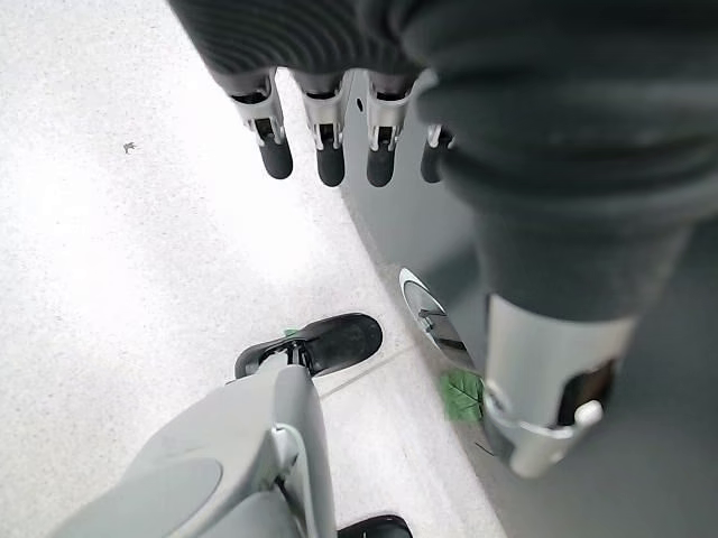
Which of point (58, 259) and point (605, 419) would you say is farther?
point (58, 259)

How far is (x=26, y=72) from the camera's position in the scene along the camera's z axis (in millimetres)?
461

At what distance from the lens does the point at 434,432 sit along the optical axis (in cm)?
48.6

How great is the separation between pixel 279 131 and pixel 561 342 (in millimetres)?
131

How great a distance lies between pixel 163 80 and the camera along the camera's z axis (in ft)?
1.614

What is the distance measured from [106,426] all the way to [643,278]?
1.811 ft

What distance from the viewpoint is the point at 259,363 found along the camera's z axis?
1.353 feet

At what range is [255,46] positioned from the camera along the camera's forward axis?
0.072 m

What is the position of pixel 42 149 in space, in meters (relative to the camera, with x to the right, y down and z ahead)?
(-0.425, -0.183, 0.457)

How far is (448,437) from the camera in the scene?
487 mm

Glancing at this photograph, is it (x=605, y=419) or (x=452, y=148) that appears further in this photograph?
(x=605, y=419)

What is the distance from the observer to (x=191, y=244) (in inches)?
18.66

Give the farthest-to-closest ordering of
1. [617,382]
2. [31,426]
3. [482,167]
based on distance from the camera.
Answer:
[31,426] > [617,382] > [482,167]

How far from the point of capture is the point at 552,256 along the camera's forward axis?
65 mm

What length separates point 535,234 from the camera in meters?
0.063

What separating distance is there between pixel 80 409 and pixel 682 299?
57.7 cm

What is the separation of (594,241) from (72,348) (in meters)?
0.565

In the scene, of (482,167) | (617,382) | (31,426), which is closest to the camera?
(482,167)

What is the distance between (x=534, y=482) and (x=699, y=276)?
0.285 metres

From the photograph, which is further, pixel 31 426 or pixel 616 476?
pixel 31 426

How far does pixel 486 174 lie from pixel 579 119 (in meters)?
0.016

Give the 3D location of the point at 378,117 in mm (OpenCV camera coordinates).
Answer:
(6, -79, 161)

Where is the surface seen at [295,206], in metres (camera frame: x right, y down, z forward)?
(-0.101, -0.119, 0.502)
